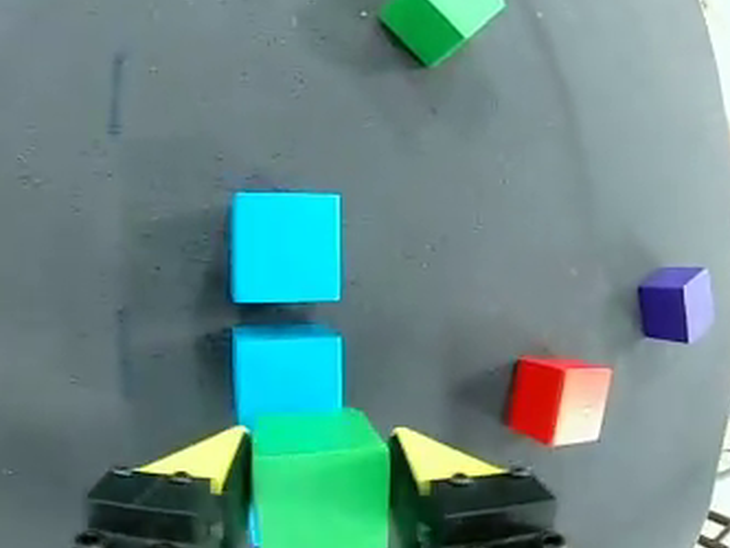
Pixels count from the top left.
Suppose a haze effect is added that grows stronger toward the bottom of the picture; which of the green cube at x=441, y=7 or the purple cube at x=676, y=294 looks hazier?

The purple cube.

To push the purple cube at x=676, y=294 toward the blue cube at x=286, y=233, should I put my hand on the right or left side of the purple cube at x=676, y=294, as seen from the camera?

Right.

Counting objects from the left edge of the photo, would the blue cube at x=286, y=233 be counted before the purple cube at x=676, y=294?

Yes.

